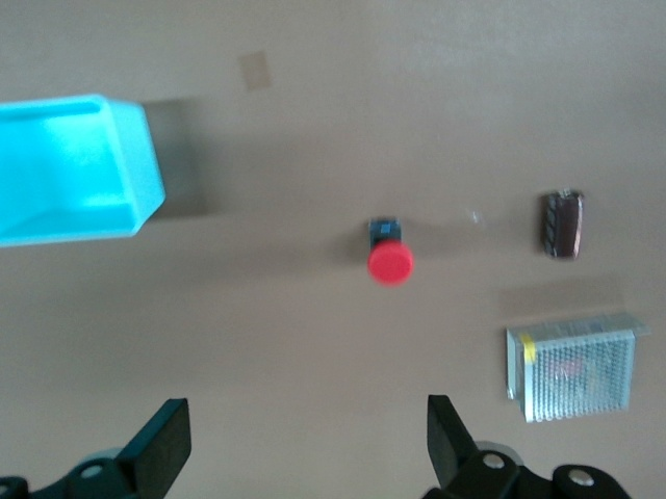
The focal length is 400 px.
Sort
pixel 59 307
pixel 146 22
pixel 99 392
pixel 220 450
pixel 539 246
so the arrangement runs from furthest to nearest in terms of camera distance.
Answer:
pixel 220 450 → pixel 99 392 → pixel 59 307 → pixel 539 246 → pixel 146 22

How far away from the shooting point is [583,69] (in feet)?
1.126

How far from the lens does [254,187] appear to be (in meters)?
0.389

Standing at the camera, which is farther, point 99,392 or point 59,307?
point 99,392

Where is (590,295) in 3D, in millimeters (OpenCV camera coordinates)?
(270, 44, 424)

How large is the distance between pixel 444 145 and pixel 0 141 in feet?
1.329

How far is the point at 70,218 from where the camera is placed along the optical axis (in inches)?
15.01

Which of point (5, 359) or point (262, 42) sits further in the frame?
point (5, 359)

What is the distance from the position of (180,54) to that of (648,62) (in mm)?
400

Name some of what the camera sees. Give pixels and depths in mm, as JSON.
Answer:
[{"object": "red button", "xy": [389, 260], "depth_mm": 334}, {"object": "cyan box", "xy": [125, 176], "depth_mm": 320}]

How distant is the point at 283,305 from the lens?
0.437m

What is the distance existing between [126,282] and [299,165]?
0.745 ft

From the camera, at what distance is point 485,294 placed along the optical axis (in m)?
0.427

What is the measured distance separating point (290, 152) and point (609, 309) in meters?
0.373

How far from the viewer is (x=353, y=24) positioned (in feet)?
1.097

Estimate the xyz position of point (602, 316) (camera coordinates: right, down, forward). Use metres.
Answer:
(0.286, 0.067, 0.430)

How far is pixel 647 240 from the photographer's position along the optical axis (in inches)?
15.74

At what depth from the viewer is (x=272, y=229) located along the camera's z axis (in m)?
0.404
